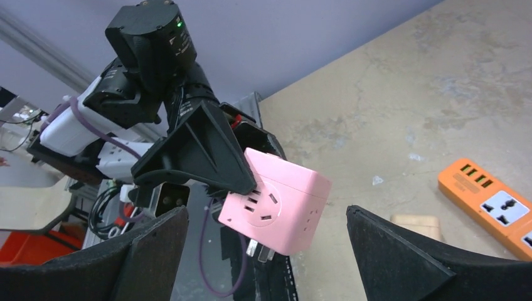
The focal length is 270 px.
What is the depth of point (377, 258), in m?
0.106
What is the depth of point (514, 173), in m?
0.361
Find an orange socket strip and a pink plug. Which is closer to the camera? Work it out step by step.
Orange socket strip: pixel (490, 202), depth ≈ 33.2 cm
Pink plug: pixel (274, 214), depth ≈ 18.1 cm
Depths: 18.1 < 33.2
Closer to the camera: pink plug
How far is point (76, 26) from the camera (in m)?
0.540
